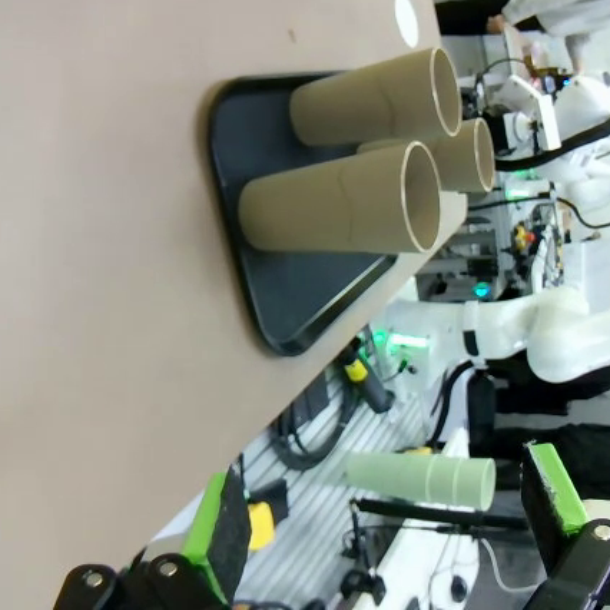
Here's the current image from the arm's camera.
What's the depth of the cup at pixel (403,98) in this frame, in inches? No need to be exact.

17

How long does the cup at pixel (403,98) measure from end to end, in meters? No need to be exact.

0.17

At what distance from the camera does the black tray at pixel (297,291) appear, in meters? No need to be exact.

0.52

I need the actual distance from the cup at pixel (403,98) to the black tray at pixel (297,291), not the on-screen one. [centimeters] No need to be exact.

21

